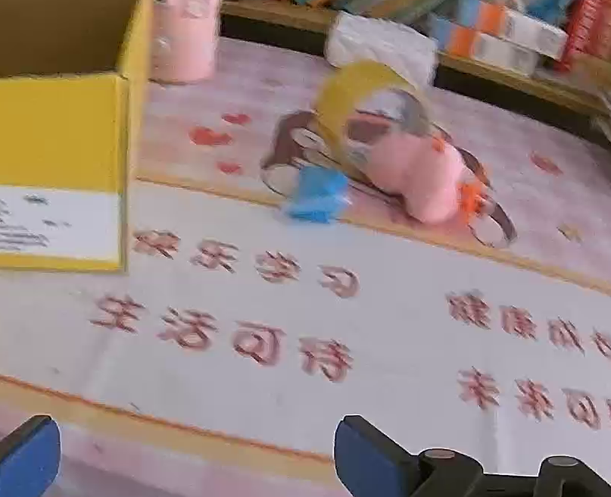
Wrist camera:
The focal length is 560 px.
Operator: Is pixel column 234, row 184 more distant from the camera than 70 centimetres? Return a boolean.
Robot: false
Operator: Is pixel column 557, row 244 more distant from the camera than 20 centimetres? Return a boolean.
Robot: true
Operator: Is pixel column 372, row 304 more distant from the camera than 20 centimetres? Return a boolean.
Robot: true
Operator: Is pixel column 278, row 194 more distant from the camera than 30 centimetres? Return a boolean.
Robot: true
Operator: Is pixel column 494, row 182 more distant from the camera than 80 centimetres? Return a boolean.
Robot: false
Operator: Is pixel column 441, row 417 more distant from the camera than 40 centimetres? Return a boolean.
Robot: false
